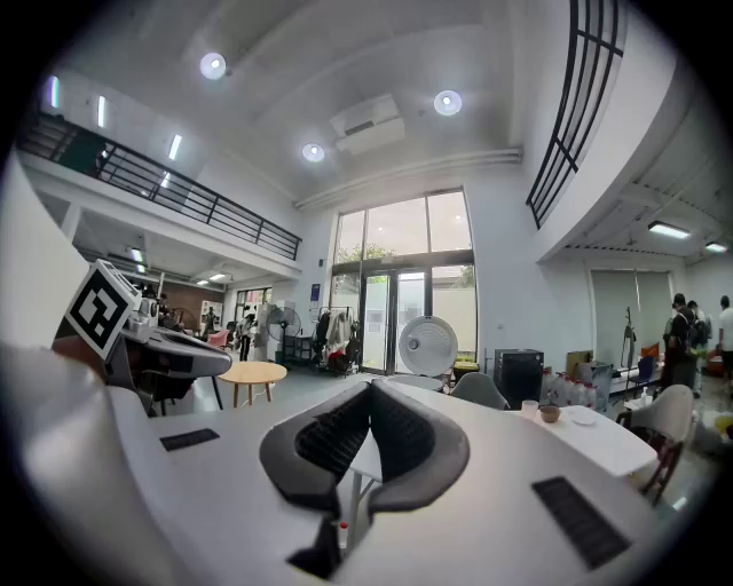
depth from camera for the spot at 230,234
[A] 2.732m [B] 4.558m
[B] 4.558m
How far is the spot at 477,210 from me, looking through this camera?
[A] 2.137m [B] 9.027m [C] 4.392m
[C] 4.392m
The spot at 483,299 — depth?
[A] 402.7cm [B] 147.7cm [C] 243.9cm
[A] 402.7cm
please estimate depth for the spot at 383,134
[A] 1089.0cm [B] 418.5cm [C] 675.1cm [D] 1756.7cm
[B] 418.5cm
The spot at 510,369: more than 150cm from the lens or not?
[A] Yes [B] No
[A] Yes
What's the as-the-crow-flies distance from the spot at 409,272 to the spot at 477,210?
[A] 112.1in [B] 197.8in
[A] 112.1in
